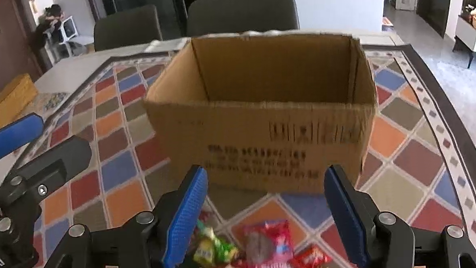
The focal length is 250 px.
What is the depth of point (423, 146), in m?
0.32
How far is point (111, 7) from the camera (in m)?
1.64
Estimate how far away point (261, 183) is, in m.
0.28
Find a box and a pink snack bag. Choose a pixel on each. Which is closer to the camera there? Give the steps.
Box: at (262, 111), depth ≈ 20.6 cm
Pink snack bag: at (269, 244), depth ≈ 22.7 cm
Depths: 20.6 < 22.7
Closer: box
